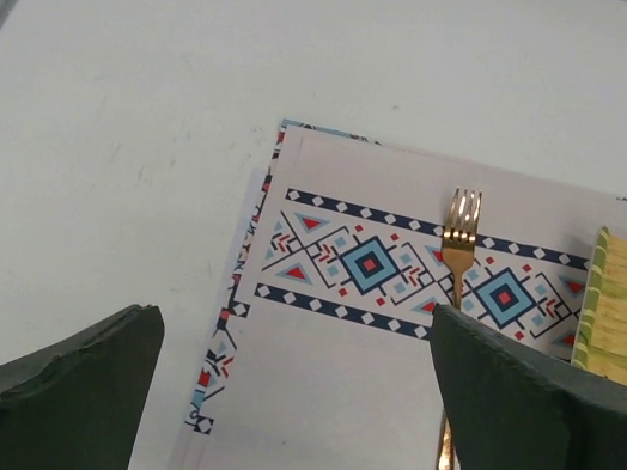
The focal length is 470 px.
| greater camera distance (point (x=505, y=403), point (x=255, y=410)) | point (x=255, y=410) |
| distance from camera to point (x=23, y=370) | 8.7cm |
| depth to point (x=227, y=349) | 30.6cm |
| farther from camera (point (x=157, y=208) vs point (x=585, y=80)) | point (x=585, y=80) |
| distance between point (x=505, y=403) and point (x=23, y=370) | 9.6cm |
| point (x=81, y=394) z distance from camera | 9.4cm |
